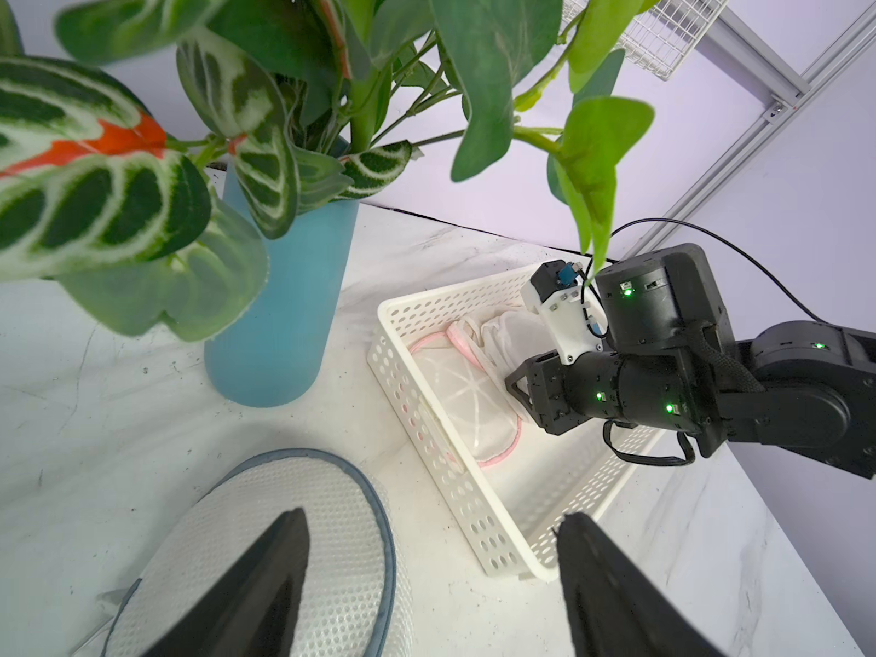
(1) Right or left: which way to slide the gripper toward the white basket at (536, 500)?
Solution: right
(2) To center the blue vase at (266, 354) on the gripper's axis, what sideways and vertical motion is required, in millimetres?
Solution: 128 to the left / 56 down
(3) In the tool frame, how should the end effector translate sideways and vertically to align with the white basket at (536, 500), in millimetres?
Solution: 105 to the right / 249 down
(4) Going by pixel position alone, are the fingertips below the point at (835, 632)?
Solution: no
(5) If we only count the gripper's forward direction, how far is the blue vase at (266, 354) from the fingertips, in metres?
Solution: 0.175
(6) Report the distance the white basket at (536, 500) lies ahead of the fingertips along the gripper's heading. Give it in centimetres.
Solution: 21.1
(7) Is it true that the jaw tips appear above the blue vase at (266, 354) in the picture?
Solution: no
